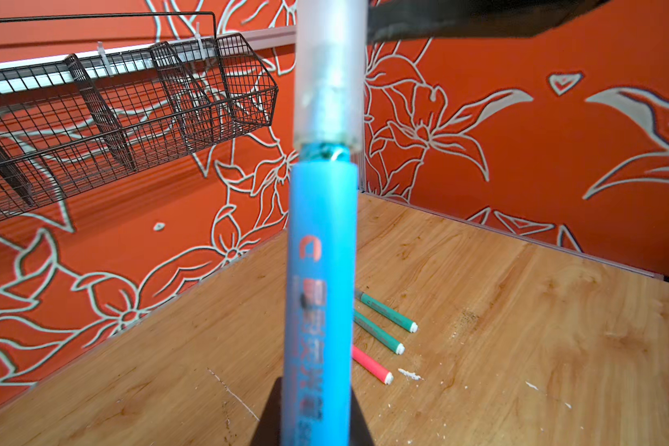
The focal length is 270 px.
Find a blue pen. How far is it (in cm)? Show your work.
Location: (333, 21)
Edges: (288, 241), (355, 244)
Size in the image = √((355 − 288)² + (244 − 241)²) = 67 px
Real size ≈ 1.4 cm
Distance = focal length × real size ÷ size in the image = 270 × 1.4 ÷ 67 = 5.6 cm
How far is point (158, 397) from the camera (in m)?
0.392
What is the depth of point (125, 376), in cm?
42.9
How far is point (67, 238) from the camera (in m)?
0.440
